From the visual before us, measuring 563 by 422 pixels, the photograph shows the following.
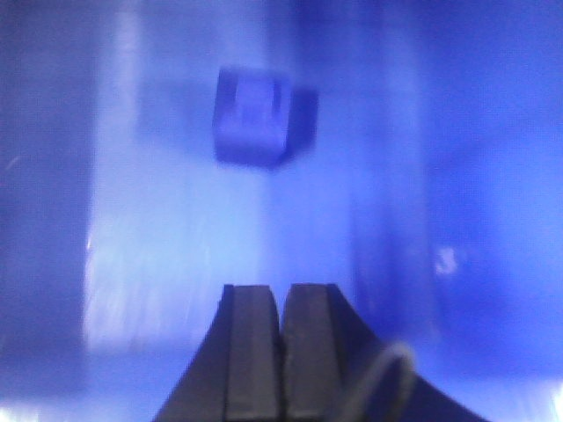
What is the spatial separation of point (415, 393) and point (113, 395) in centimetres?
15.2

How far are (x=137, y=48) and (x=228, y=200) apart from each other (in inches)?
5.18

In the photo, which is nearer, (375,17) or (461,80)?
(461,80)

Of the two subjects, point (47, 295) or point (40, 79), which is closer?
point (47, 295)

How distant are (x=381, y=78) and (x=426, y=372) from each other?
0.752 ft

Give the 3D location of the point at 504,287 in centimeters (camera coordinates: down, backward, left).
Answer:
(5.4, -26.1, -13.1)

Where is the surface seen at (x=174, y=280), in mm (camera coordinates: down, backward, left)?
(57, -295, 73)

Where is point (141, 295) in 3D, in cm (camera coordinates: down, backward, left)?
(6.6, -29.1, 9.4)

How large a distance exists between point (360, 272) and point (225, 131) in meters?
0.139

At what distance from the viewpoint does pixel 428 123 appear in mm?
341

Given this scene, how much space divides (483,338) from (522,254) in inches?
2.28

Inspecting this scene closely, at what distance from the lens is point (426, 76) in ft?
1.177

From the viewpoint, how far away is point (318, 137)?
1.078 feet

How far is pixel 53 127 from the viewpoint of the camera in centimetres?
30.8

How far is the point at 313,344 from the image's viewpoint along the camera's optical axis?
3.31 inches

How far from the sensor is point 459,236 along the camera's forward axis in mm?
307

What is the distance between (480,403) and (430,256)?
0.461 ft

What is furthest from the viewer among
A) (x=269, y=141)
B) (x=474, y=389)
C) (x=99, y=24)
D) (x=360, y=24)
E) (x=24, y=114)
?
(x=360, y=24)

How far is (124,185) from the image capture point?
1.006ft

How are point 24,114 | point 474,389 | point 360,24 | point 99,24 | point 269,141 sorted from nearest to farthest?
point 474,389 < point 269,141 < point 24,114 < point 99,24 < point 360,24

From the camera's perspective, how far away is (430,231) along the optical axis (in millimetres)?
323

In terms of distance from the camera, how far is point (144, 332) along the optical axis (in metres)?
0.286
